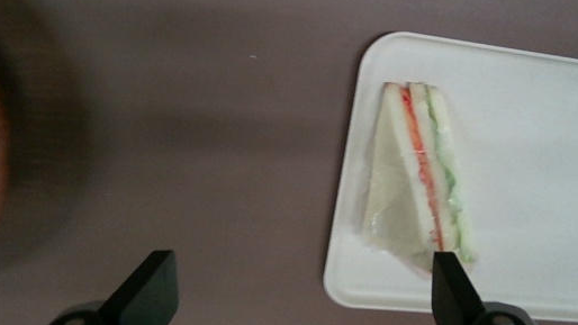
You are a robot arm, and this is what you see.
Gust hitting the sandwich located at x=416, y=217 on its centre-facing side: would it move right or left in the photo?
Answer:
right
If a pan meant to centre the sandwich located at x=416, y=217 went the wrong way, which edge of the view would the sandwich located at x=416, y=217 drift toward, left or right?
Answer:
right
